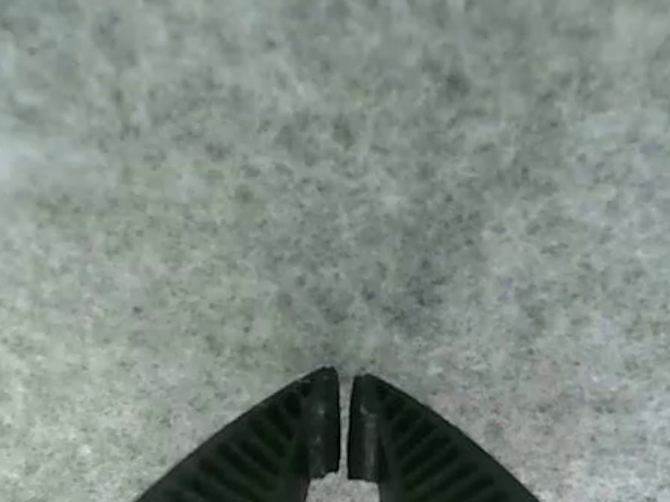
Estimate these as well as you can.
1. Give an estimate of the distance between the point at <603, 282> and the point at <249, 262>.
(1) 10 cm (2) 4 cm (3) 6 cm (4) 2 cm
3
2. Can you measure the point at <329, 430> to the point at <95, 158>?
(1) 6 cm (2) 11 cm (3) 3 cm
1
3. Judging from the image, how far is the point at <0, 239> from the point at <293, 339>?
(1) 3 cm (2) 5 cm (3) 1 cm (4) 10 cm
2
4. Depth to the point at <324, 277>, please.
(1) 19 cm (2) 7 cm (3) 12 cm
3
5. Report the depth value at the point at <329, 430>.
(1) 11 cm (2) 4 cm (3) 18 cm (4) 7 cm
1
